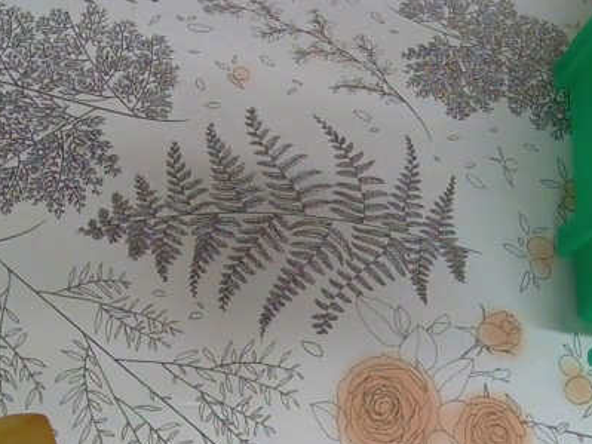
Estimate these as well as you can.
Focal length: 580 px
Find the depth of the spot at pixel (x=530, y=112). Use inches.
11 in
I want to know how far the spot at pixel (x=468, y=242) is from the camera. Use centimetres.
25 cm
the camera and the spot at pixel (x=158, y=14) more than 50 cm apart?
No
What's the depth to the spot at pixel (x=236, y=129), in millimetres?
259 mm
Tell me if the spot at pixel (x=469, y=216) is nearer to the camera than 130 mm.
No
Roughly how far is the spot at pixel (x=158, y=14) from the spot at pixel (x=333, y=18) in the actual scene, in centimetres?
8 cm
